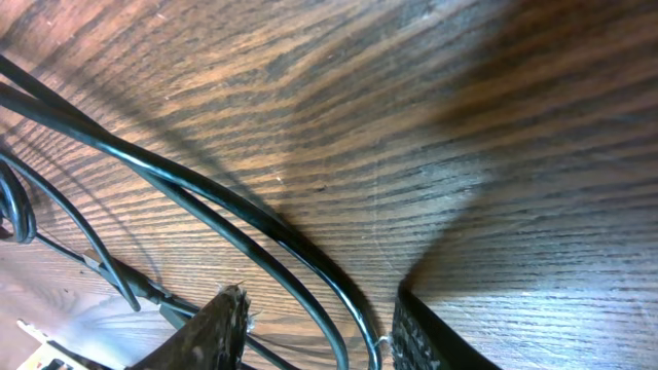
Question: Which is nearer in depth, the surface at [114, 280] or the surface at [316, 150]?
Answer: surface at [316, 150]

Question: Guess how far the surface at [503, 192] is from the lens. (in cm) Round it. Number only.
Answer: 6

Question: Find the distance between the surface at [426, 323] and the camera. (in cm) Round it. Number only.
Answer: 7

